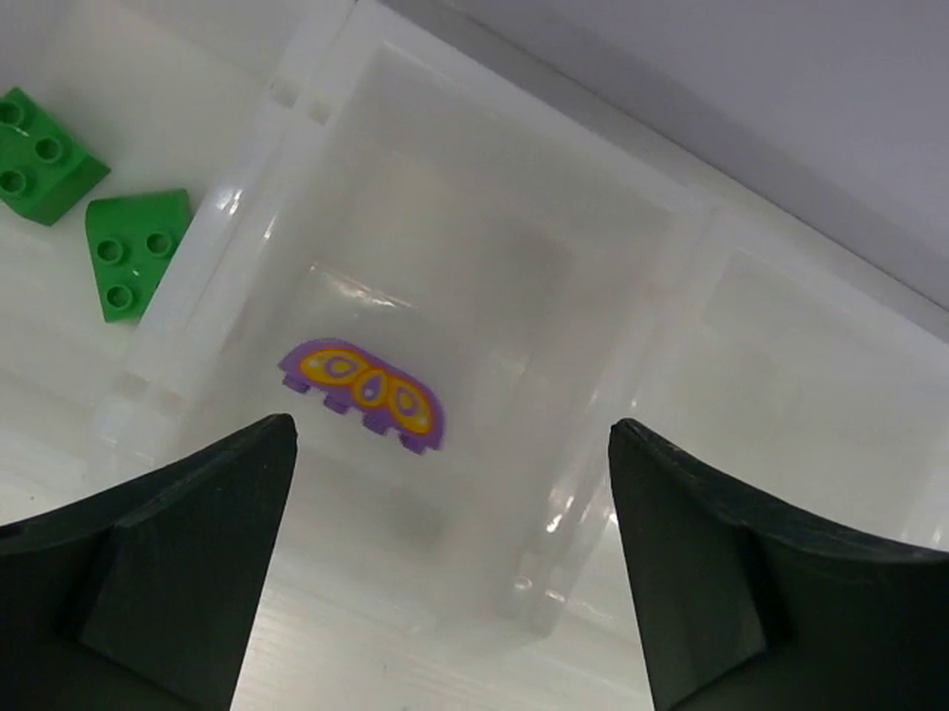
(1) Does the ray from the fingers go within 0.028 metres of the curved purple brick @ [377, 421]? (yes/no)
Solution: no
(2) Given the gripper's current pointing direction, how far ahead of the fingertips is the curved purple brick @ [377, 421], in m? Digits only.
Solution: 0.033
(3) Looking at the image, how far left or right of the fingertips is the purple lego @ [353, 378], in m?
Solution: left by 0.034
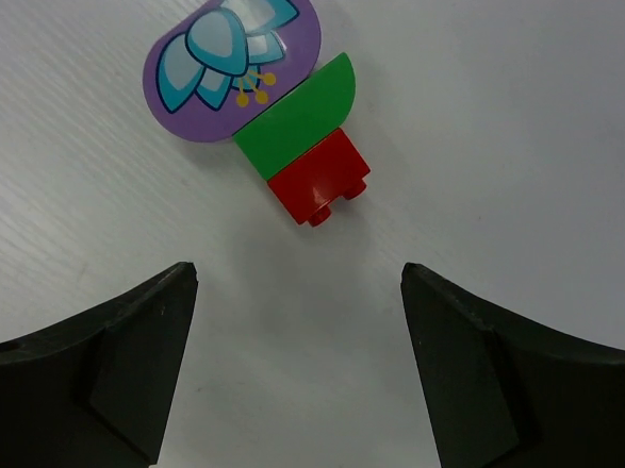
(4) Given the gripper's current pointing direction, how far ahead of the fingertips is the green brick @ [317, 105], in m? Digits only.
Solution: 0.036
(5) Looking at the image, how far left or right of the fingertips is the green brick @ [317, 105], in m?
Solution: right by 0.007
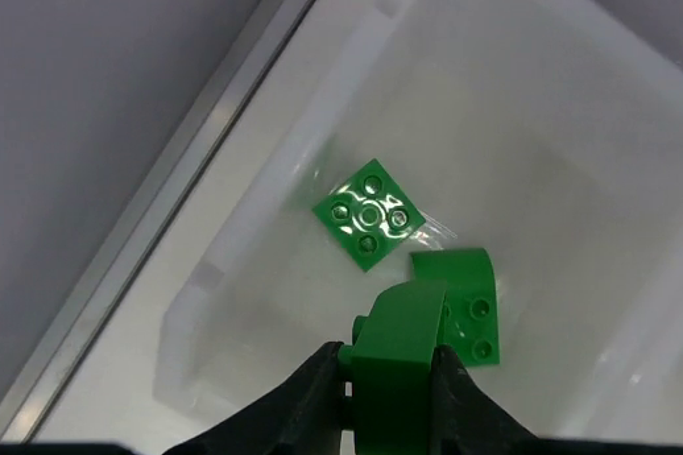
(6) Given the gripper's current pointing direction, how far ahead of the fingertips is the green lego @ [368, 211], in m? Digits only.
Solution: 0.078
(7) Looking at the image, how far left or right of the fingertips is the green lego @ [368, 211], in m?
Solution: left by 0.007
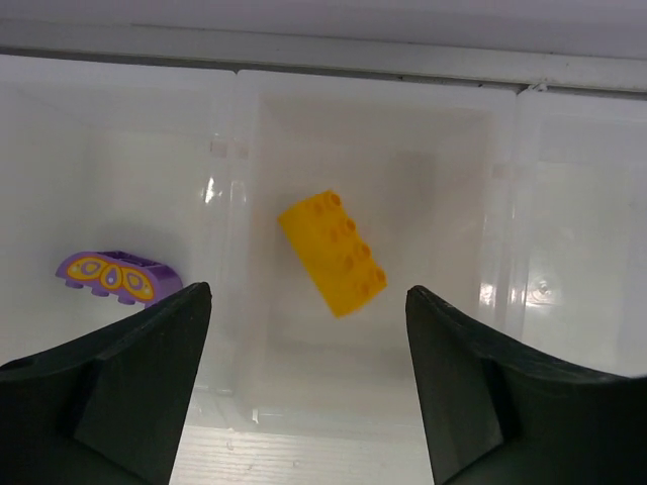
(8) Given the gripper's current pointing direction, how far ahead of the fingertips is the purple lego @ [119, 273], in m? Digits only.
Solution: 0.046
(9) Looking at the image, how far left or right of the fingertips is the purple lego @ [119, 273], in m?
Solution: left by 0.106
